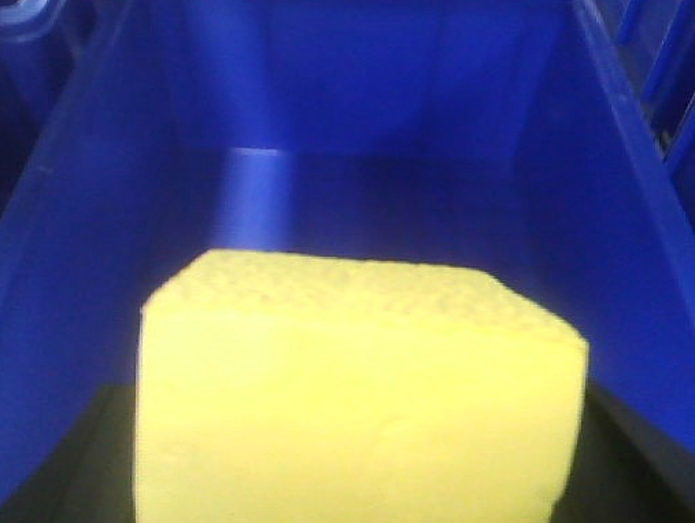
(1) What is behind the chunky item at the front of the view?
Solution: A blue bin
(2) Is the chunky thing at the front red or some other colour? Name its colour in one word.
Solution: Yellow
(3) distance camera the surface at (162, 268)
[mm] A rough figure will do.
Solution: 523 mm
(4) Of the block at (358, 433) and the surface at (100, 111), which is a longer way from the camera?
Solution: The surface at (100, 111)
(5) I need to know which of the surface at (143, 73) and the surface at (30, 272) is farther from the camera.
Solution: The surface at (143, 73)
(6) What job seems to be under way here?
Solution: Moving a block into or out of a bin
